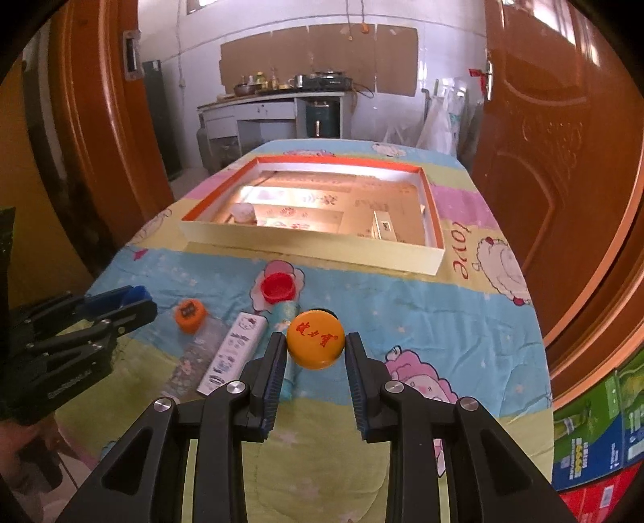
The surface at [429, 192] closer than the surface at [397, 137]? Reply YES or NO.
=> YES
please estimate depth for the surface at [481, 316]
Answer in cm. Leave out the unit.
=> 19.0
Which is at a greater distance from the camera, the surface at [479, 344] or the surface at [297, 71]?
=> surface at [297, 71]
